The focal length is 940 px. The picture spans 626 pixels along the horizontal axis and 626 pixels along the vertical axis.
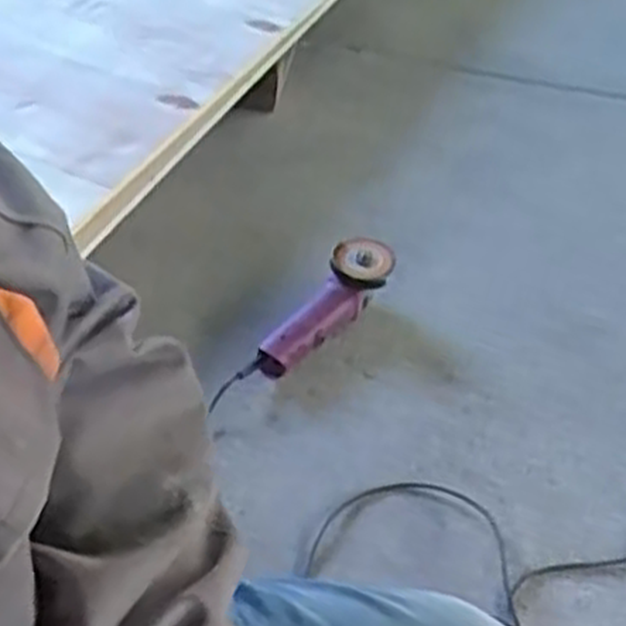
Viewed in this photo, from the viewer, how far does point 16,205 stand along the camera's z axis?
345 mm

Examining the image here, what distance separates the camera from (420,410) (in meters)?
1.31

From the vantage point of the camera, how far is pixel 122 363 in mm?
367

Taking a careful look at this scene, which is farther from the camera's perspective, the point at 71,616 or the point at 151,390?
the point at 151,390

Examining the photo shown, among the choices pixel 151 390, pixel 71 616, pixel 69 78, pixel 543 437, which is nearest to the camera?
pixel 71 616

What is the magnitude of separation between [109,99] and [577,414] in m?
0.94

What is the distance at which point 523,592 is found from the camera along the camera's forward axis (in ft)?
3.76

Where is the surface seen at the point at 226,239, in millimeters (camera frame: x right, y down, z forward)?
(-161, -137, 1782)

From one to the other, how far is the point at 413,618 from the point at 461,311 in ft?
3.16

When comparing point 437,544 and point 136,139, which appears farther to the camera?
point 136,139

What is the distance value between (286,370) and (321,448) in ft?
0.41

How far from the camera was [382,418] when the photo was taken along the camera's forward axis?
4.296 ft

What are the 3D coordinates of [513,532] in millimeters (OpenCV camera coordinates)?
(268, 292, 1240)

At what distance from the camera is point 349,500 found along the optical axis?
1233 mm

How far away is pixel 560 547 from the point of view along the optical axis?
1.22 meters

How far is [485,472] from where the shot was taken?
1.29 meters

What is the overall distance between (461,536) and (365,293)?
398 millimetres

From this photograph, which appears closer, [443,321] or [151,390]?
[151,390]

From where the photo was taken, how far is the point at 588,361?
145.7 centimetres

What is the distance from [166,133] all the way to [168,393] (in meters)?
1.25

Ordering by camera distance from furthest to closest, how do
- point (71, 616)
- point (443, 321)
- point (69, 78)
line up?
point (69, 78) > point (443, 321) > point (71, 616)

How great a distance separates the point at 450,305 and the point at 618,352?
275 mm

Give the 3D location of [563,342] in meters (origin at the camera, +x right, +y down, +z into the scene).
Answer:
(0.395, 0.047, 1.481)
